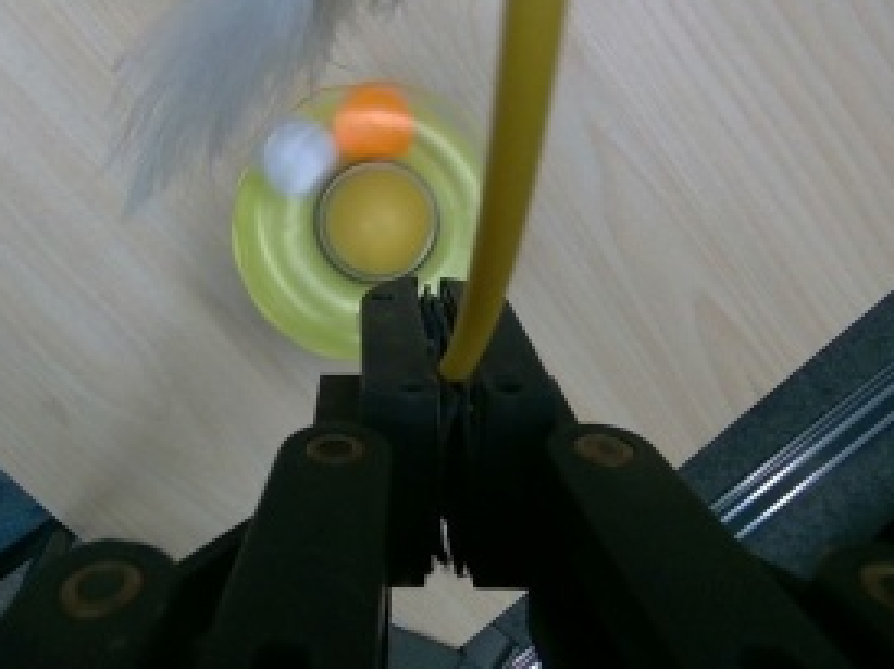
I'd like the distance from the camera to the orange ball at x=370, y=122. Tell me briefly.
Maybe 204 mm.

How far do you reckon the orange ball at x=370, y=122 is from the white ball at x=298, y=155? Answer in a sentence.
I'd say 23 mm.

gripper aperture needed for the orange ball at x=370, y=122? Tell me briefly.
Approximately 23 mm.

